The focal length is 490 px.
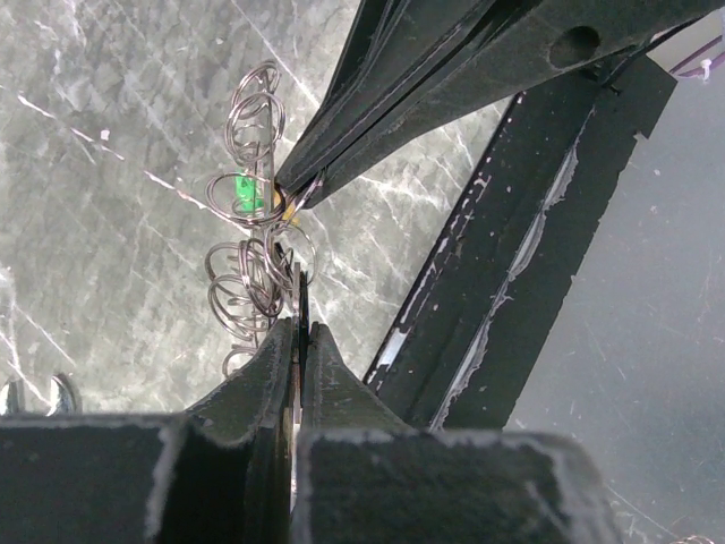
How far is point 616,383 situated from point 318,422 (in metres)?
0.424

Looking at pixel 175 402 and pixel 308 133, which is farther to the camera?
pixel 175 402

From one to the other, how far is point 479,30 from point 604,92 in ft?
1.296

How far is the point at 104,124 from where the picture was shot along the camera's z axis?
1.108ft

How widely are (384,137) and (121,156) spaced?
283 mm

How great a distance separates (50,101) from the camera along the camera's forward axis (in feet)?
1.080

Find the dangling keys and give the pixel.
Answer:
(246, 297)

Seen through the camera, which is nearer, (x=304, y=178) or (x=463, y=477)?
(x=463, y=477)

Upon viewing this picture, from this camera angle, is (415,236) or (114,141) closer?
(114,141)

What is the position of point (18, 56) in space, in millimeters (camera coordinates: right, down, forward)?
(-243, -153, 326)

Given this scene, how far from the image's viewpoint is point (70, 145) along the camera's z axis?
0.331 metres

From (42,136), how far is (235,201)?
0.141m

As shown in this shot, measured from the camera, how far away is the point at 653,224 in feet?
1.468

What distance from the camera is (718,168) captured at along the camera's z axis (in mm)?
470

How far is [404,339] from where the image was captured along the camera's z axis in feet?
1.265

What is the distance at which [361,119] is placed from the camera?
0.125m

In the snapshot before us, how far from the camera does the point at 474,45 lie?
0.109m

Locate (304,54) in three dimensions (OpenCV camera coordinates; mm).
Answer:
(-46, -170, 380)
